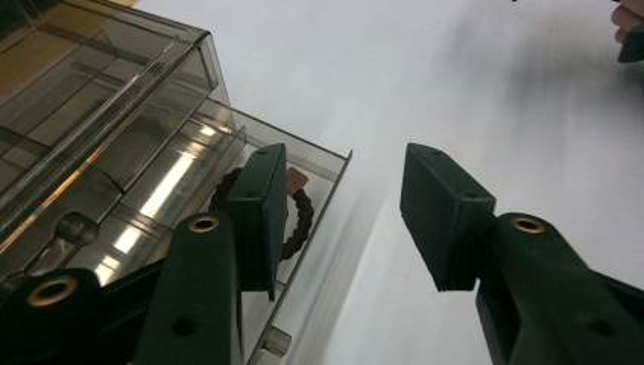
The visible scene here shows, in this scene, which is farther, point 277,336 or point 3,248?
point 277,336

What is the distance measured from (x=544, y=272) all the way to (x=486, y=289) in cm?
1.8

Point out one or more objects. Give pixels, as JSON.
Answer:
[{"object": "dark beaded bracelet", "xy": [304, 218]}]

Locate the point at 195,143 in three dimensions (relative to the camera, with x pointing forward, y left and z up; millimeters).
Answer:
(187, 72, 22)

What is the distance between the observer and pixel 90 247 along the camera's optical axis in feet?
0.47

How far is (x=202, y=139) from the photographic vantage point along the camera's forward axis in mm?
191

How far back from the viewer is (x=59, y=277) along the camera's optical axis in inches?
2.38

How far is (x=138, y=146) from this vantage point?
0.479ft

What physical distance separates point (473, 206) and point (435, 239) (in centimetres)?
1.5

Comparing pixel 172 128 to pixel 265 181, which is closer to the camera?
pixel 265 181

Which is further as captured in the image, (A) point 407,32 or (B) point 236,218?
(A) point 407,32

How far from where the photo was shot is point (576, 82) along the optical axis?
308 millimetres

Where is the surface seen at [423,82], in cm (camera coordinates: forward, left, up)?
(29.9, -9.2, 9.1)

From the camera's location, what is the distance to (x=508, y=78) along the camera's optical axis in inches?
12.09

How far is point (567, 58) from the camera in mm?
327

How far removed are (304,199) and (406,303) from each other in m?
0.09

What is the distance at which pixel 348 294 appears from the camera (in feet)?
0.65

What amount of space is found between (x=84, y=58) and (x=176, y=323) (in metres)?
0.20
